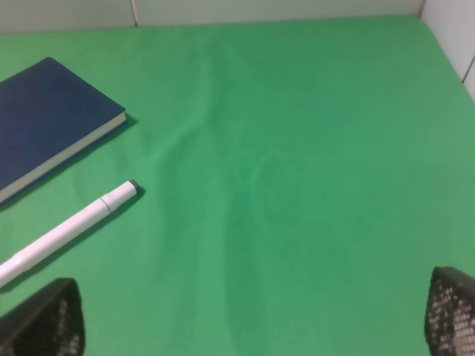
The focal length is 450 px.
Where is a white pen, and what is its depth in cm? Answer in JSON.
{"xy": [38, 250], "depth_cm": 39.4}
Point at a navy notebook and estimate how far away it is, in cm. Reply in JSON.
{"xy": [53, 114], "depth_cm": 50.3}
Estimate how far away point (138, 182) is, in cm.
45.9
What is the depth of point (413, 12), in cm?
65.1
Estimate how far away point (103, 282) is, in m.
0.385
